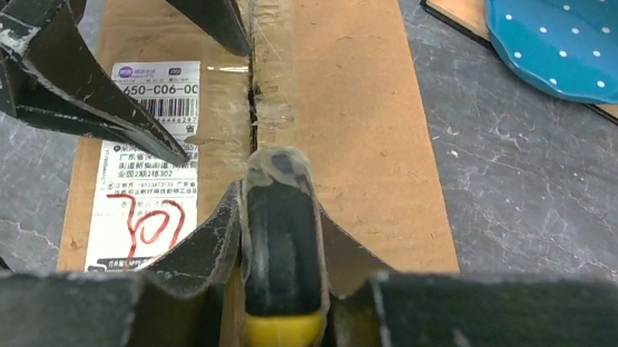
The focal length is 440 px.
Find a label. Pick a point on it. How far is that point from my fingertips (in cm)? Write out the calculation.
Where the fingertips would meet: pixel (271, 192), depth ~ 14.9 cm
Label: pixel (144, 210), depth ~ 21.4 cm
Ahead = object depth - fingertip depth = 21.4 - 14.9 = 6.5 cm
Right of the fingertips ~ -6.4 cm
Down from the fingertips ~ 1.9 cm
Total distance = sqrt(ahead**2 + right**2 + down**2) = sqrt(6.5**2 + (-6.4)**2 + 1.9**2) = 9.3 cm
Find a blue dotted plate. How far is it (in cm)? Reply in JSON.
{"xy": [560, 10], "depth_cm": 48.0}
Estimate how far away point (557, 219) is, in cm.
40.1
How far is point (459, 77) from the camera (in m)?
0.47
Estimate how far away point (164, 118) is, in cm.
23.5
